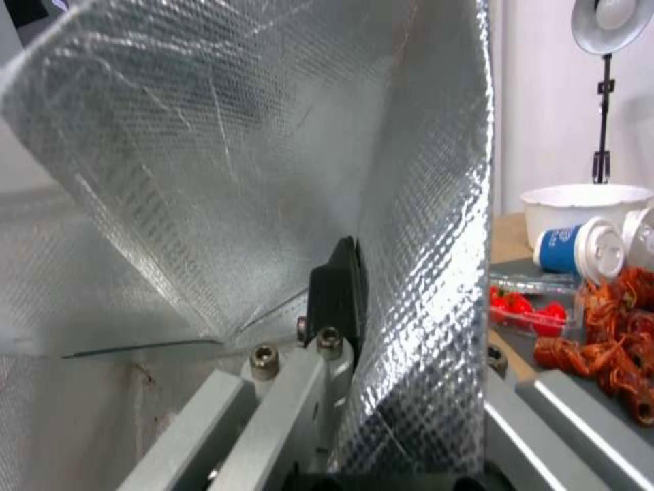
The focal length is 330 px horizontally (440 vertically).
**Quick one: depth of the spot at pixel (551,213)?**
659 millimeters.

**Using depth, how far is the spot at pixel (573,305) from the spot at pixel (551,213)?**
242 millimeters.

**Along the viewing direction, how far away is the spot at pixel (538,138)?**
1205 millimeters.

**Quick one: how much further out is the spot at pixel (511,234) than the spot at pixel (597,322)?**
441 millimeters.

